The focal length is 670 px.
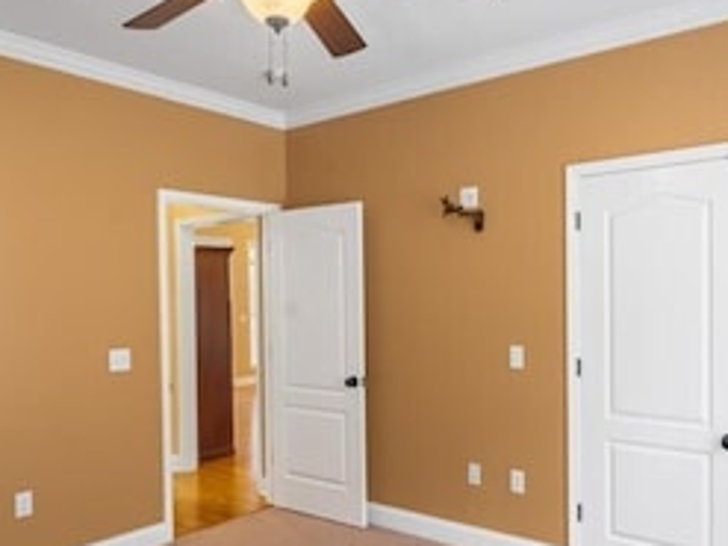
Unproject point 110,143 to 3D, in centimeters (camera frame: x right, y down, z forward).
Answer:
(-135, -69, 381)

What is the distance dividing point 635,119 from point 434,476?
2.23 m

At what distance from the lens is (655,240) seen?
3010 millimetres

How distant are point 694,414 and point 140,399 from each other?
293 centimetres

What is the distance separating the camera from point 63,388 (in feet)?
11.8

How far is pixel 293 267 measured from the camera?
4.49 meters

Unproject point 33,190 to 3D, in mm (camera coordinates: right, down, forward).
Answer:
(-1616, -399, 3516)

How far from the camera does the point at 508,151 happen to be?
11.6ft

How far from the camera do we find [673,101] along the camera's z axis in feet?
9.77

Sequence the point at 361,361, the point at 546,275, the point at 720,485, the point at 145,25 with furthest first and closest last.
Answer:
the point at 361,361, the point at 546,275, the point at 720,485, the point at 145,25

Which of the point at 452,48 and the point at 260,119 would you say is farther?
the point at 260,119

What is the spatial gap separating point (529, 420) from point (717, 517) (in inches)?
39.2

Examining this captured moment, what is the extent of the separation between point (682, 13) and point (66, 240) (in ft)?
10.4

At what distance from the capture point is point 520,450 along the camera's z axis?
3.47 meters

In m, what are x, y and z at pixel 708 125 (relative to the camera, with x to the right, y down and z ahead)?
(1.54, -0.64, 2.87)

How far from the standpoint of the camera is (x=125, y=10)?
10.1ft

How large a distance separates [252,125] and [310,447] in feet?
7.02

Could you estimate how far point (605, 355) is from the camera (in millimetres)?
3170

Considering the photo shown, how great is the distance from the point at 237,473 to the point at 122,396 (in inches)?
80.3

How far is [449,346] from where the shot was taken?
3.79 meters

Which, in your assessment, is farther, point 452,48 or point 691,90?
point 452,48

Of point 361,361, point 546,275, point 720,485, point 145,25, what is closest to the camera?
point 145,25
